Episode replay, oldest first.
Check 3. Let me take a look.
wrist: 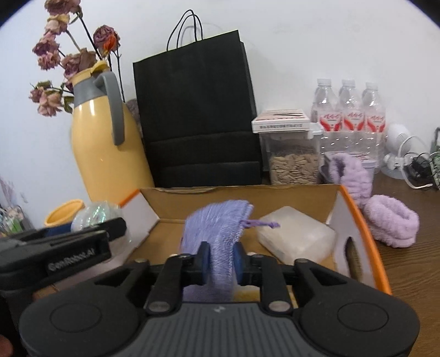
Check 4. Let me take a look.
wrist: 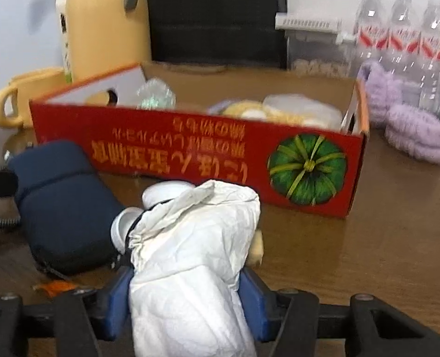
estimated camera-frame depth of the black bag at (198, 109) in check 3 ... 15in
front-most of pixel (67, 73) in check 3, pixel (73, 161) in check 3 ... pixel (67, 73) in check 3
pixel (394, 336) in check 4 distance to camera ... 3in
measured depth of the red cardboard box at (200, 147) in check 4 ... 11in
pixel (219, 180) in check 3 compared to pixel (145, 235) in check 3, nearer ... pixel (145, 235) in check 3
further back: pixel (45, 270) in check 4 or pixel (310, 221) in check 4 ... pixel (310, 221) in check 4
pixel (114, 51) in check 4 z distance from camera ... 19in
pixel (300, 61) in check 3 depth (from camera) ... 14in
